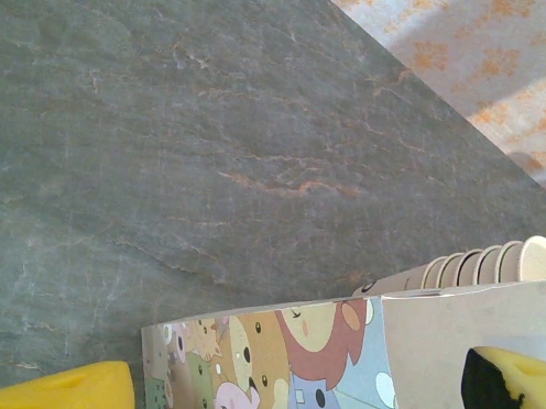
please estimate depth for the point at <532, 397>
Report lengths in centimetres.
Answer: 6.6
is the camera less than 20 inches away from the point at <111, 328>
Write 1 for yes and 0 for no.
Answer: 1
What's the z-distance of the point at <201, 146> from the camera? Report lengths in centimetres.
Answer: 41.7
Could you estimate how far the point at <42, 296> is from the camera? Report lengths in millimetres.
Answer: 316
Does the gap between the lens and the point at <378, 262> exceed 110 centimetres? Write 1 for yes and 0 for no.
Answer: 0
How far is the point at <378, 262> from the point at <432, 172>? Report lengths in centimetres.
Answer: 18.0
